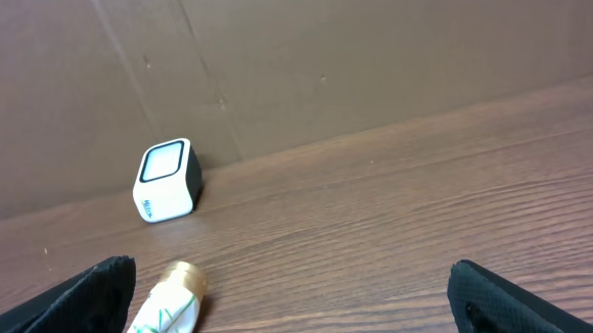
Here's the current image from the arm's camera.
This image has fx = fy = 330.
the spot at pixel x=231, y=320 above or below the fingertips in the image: below
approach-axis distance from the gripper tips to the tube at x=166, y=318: 0.128 m
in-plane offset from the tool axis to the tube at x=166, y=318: left 0.109 m, down 0.177 m
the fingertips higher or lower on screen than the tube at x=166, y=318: higher
